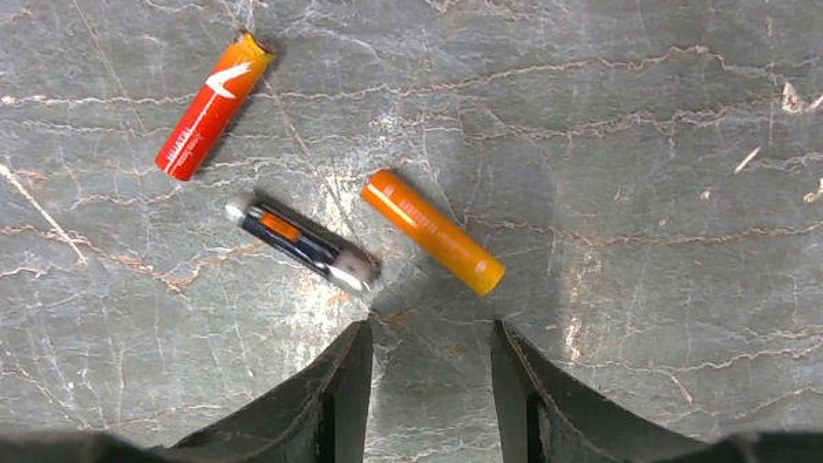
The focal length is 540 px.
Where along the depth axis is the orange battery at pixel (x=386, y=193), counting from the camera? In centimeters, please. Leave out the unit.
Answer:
14.4
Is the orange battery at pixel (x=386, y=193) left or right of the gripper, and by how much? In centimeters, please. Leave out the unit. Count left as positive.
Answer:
1.1
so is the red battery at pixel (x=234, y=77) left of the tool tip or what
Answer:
Yes
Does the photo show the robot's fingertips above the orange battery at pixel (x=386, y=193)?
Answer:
No
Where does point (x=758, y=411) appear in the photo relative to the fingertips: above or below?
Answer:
Below
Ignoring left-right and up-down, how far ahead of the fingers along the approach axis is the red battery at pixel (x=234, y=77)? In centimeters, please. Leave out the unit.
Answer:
4.4
